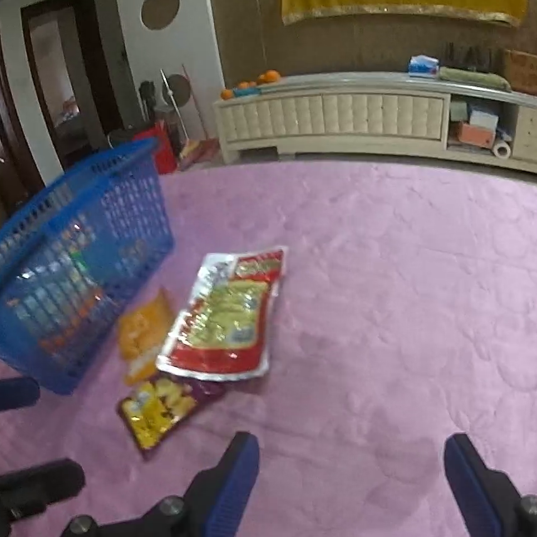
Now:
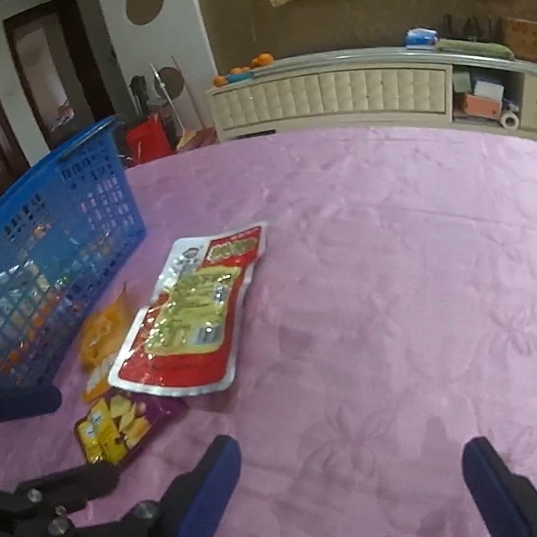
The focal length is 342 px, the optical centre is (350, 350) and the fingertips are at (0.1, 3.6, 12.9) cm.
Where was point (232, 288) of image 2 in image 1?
[261, 299]
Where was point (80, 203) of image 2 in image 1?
[123, 213]
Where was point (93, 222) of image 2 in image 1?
[133, 231]
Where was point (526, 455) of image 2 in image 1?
[483, 430]
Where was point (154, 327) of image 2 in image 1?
[194, 326]
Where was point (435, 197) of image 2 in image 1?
[425, 234]
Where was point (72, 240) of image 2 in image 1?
[113, 244]
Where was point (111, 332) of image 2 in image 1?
[150, 328]
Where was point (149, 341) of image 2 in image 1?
[191, 337]
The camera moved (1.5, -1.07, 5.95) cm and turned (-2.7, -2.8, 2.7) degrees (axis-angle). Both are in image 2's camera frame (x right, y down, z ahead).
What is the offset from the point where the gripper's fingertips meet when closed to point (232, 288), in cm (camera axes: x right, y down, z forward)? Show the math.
Match in image 1: (261, 299)
Lens distortion: too large to triangulate
Depth by eye ~ 20.7 cm
Right of the camera ~ -7.6 cm
Down from the camera ~ -4.0 cm
From the fingertips = (right, down, depth) - fingertips = (-7.6, -4.0, 20.7) - (0.1, 3.6, 12.9) = (-7.7, -7.6, 7.8) cm
Between the fingers? no
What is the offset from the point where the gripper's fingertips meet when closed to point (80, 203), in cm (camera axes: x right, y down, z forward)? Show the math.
Match in image 1: (123, 213)
Lens distortion: too large to triangulate
Depth by eye ~ 18.6 cm
Right of the camera ~ -21.2 cm
Down from the camera ~ -11.6 cm
From the fingertips = (right, down, depth) - fingertips = (-21.2, -11.6, 18.6) - (0.1, 3.6, 12.9) = (-21.3, -15.2, 5.7) cm
Between the fingers? no
